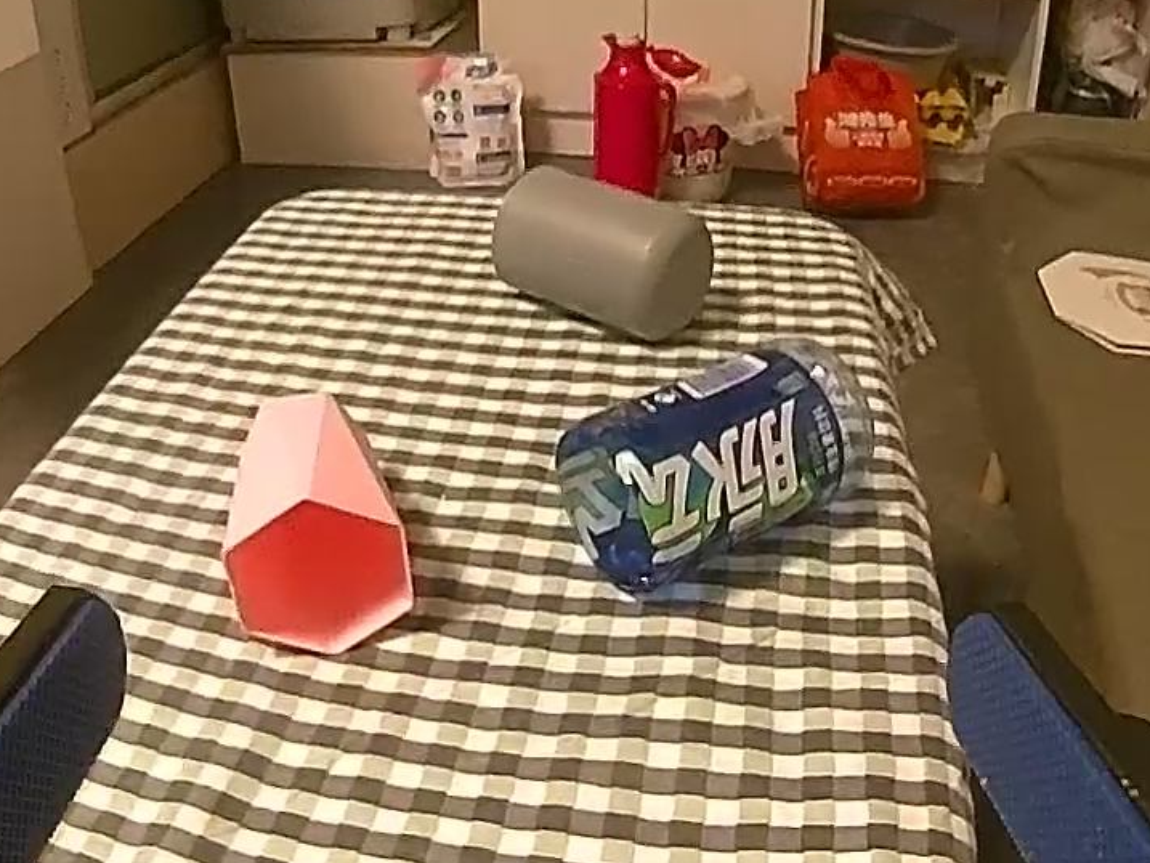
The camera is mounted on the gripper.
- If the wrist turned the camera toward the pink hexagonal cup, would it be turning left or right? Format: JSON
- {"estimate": "left"}
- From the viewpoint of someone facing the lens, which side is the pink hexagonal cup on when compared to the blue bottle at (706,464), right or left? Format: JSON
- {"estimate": "right"}
